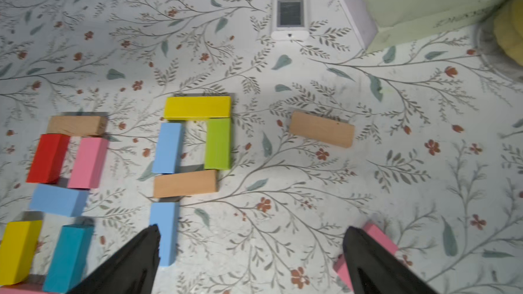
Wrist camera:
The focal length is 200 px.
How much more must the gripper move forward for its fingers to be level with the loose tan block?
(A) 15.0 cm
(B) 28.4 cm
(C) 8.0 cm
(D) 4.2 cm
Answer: A
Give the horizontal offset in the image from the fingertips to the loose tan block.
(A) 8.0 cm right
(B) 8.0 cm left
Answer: A
